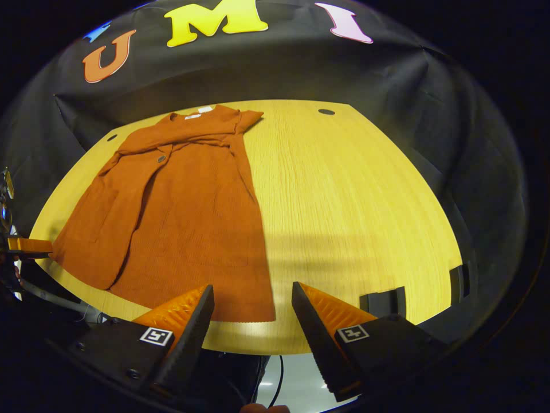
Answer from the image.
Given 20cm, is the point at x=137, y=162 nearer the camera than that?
no

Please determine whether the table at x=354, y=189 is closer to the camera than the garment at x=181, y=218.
no

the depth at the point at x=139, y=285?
15.6cm

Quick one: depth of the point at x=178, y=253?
19.5cm

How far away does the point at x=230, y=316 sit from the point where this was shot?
15.1cm

